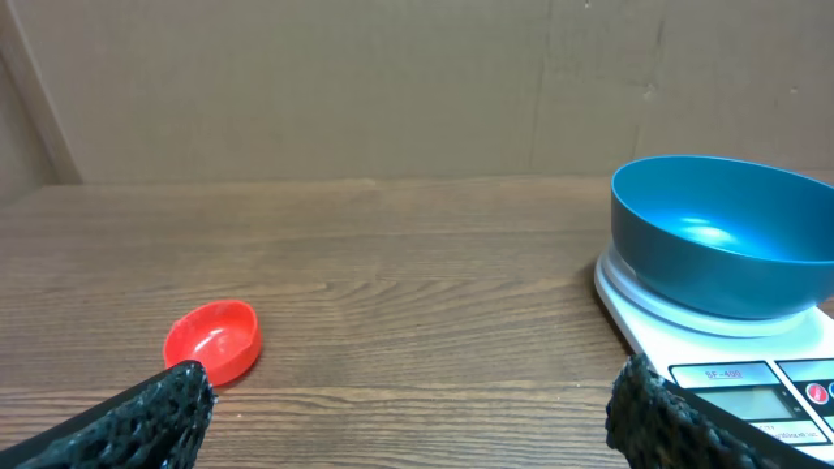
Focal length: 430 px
Question: Pulling the display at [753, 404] to centre it in the picture: is the leading edge its right or left side?
Answer: left

Question: Pushed sideways the long way to the frame's border, which border does the white scale at [753, 365] hit, right or left?
Answer: left

Question: Would cropping away the right half of the photo leave the display in it?
Answer: no

